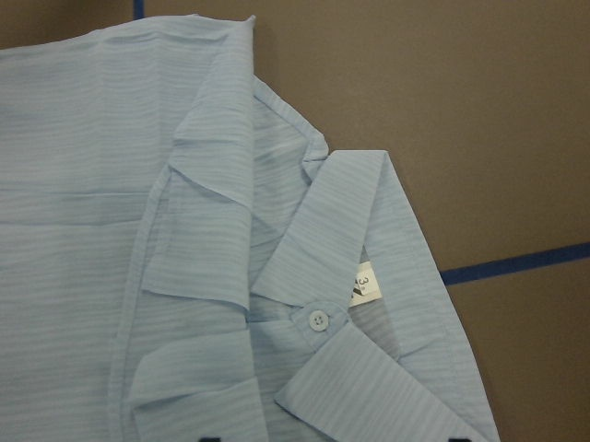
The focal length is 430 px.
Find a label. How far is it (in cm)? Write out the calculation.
Pixel: (365, 292)
Opposite edges: (356, 273), (366, 302)
Size in pixels = sqrt((366 - 356)^2 + (302 - 273)^2) = 31 px
Physical size: about 1.9 cm
Distance from the camera = focal length * physical size / size in pixels = 430 * 1.9 / 31 = 26.4 cm
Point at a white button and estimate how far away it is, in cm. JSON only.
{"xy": [318, 318], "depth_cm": 26.3}
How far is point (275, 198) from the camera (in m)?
0.304
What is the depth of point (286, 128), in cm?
32.8
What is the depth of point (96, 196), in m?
0.309
